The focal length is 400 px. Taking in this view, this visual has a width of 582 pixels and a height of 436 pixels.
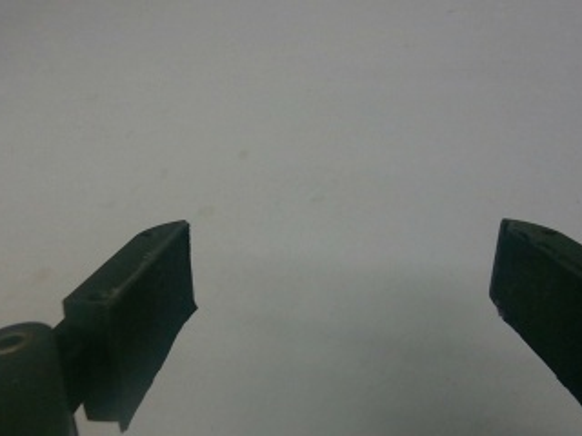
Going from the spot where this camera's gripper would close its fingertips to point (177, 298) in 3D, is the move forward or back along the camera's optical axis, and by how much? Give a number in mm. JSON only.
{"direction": "back", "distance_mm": 23}

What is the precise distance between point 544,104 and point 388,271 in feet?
0.437

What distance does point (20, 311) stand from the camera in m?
0.191

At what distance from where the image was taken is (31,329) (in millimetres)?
64

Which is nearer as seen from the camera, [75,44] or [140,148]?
[140,148]

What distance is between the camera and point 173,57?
1.081 ft

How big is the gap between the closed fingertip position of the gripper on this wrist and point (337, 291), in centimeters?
5.7

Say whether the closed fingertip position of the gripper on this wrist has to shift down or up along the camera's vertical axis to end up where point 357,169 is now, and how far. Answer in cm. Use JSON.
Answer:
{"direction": "up", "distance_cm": 3.1}

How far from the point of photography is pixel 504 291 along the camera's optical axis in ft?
0.303

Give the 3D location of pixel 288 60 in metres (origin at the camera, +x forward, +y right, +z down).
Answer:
(0.286, -0.002, -0.114)

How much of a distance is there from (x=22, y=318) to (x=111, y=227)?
0.058 m

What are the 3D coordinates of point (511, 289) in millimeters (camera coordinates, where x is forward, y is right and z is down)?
(90, 51, 17)

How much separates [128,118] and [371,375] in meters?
0.238

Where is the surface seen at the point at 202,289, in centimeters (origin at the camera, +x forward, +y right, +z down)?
(17.7, -3.9, 3.2)

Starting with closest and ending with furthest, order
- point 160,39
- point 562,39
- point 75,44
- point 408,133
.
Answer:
point 408,133, point 562,39, point 160,39, point 75,44

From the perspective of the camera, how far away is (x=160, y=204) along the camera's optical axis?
21.8cm

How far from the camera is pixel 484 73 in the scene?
231 millimetres

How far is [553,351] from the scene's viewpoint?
0.078 m

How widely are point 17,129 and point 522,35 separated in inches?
14.38

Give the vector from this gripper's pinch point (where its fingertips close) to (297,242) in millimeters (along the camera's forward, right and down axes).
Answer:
(71, -10, 5)

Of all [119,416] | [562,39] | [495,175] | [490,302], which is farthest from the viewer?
[562,39]

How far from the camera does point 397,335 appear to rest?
14.7cm

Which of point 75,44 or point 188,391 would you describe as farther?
point 75,44

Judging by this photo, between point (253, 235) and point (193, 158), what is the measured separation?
7.5 cm

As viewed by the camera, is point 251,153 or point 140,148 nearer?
point 251,153

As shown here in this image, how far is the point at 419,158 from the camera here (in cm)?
20.0
